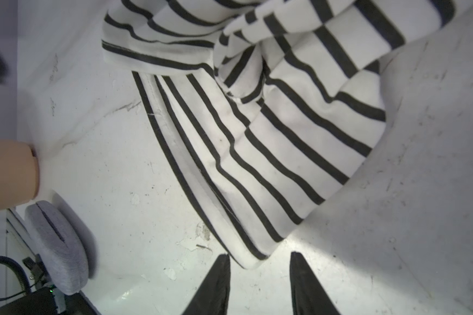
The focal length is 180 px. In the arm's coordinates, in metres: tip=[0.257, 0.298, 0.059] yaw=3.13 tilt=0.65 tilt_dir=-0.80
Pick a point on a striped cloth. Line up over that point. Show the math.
Striped cloth: pixel (256, 78)
Going straight down, the gripper lands at: (279, 237)
Error right in the picture ≈ -0.012 m
Error up in the picture ≈ 0.098 m
Picture right, in the arm's axes = (cos(yaw), sin(yaw)) = (cos(3.13), sin(3.13)) = (-1.000, 0.012)
Picture up, in the arm's axes = (-sin(yaw), cos(yaw)) = (-0.012, -1.000)
Move = error right × picture right + error up × picture up = -0.012 × (-1.000, 0.012) + 0.098 × (-0.012, -1.000) = (0.011, -0.098) m
Goal = tip + move = (0.257, 0.298) + (0.011, -0.098) = (0.268, 0.200) m
Length of the move = √(0.011² + (-0.098)²) = 0.099 m
Lined up already (within 0.02 m)? 0.099 ≥ 0.02, so no
